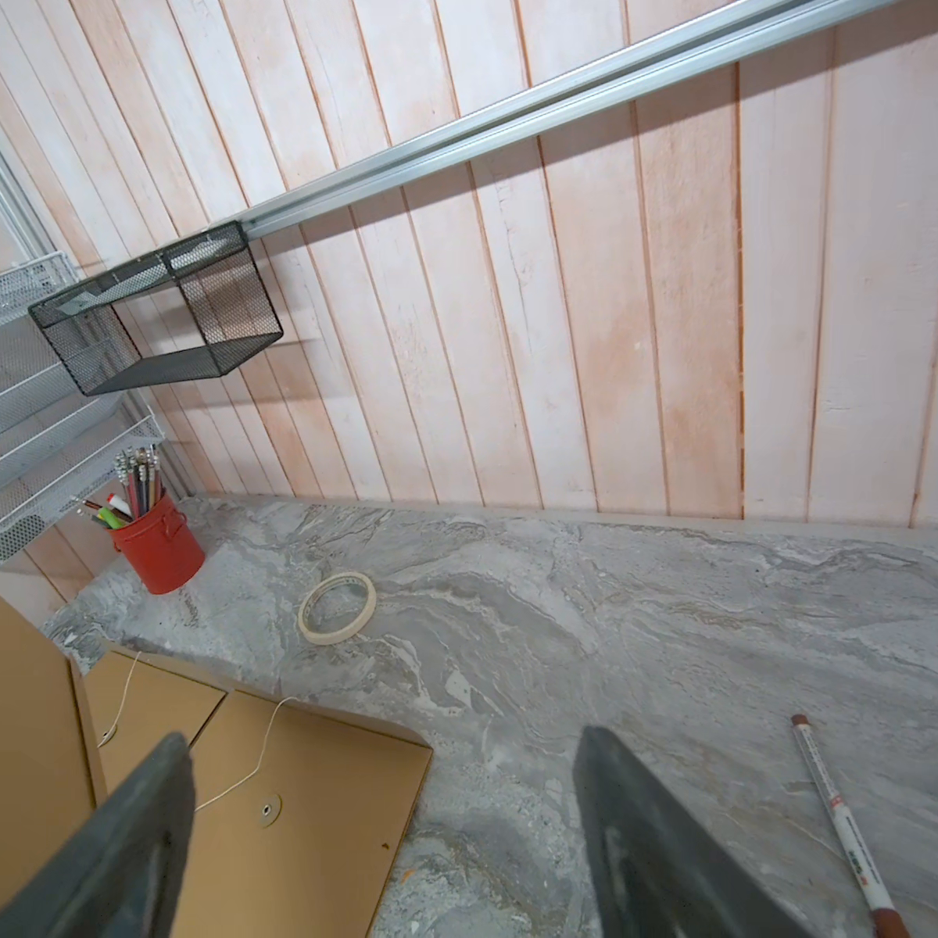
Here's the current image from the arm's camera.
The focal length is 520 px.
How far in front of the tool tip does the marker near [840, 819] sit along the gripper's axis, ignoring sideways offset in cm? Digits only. 11.7
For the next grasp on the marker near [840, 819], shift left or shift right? right
